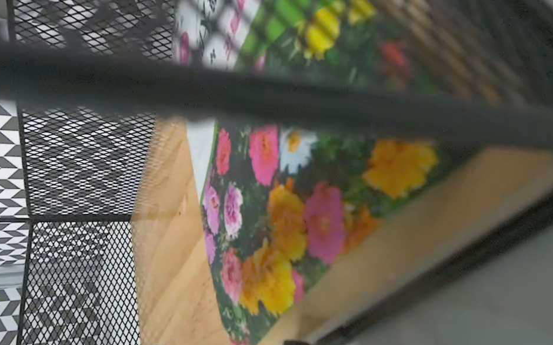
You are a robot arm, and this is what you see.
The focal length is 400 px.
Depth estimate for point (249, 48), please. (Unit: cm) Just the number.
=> 10
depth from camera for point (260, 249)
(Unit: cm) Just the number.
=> 11
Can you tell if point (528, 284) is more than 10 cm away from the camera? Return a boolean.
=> False
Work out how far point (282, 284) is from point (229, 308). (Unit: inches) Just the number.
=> 1
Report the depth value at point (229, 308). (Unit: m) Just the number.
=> 0.12
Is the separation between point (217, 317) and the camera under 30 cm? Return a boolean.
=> True
